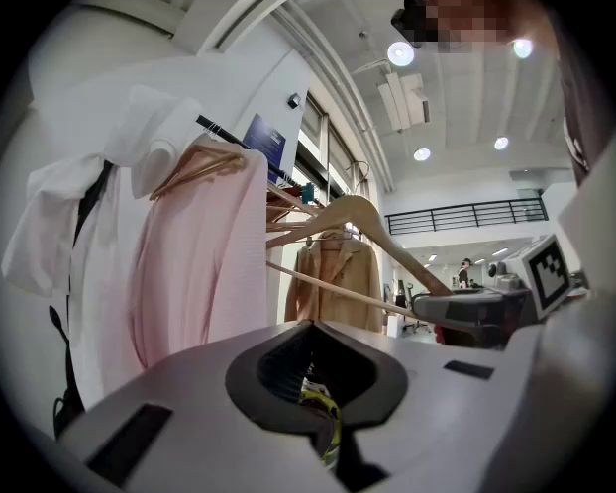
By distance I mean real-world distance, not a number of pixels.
* **line length the point at (x=256, y=151) to the point at (x=435, y=244):** 18ft
* **the point at (x=391, y=132) camera distance:** 11ft
* **depth margin the point at (x=318, y=168) over the point at (x=256, y=151):** 5ft
* **distance between the point at (x=391, y=132) and the point at (x=289, y=329):** 18ft
* **measured depth of the point at (x=435, y=244):** 12ft
* **the point at (x=437, y=242) depth:** 12ft
* **distance from the point at (x=437, y=242) to the point at (x=372, y=270):** 16ft
* **depth to the point at (x=372, y=270):** 2ft
